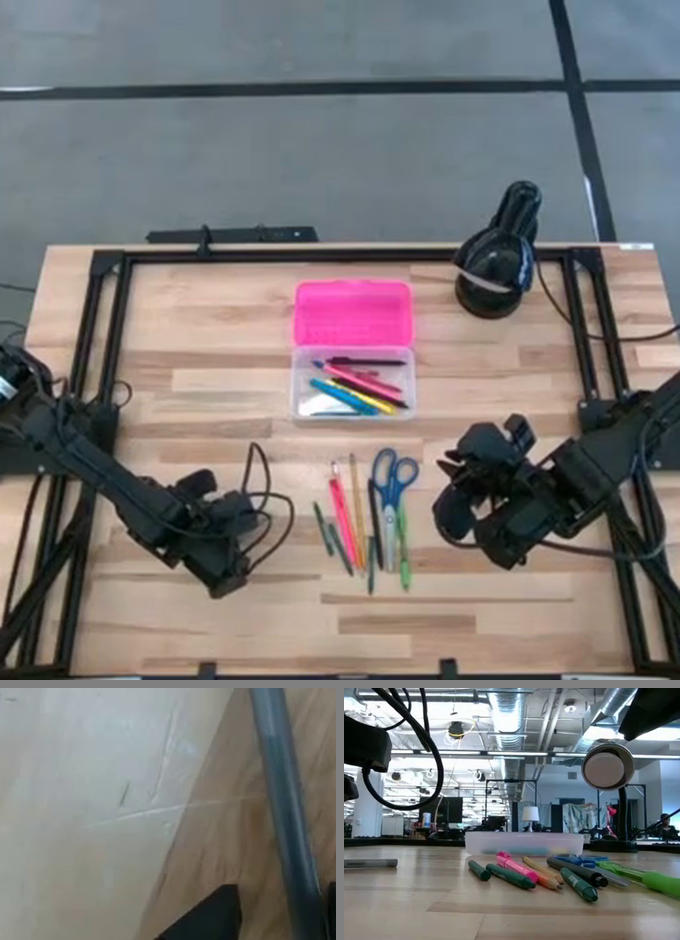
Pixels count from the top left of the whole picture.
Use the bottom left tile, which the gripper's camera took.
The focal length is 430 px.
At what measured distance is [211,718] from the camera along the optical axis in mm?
96

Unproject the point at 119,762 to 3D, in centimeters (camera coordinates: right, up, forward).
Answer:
(-1.0, 1.2, 10.1)

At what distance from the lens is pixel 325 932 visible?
0.307 ft

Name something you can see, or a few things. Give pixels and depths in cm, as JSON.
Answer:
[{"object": "grey pen", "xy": [298, 864], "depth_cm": 9.2}]

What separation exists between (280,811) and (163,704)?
3.5 cm

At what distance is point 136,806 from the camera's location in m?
0.101

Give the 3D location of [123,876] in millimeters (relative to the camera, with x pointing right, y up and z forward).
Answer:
(-10, -15, 103)

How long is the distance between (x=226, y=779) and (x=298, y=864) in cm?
2.5

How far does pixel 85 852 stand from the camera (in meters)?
0.104

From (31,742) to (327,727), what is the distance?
0.218ft

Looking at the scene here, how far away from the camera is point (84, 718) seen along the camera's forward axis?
102 millimetres

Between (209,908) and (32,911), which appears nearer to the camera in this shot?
(209,908)

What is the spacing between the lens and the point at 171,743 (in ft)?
0.323

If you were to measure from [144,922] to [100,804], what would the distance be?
0.095 feet

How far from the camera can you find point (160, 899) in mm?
102

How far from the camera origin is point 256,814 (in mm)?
96
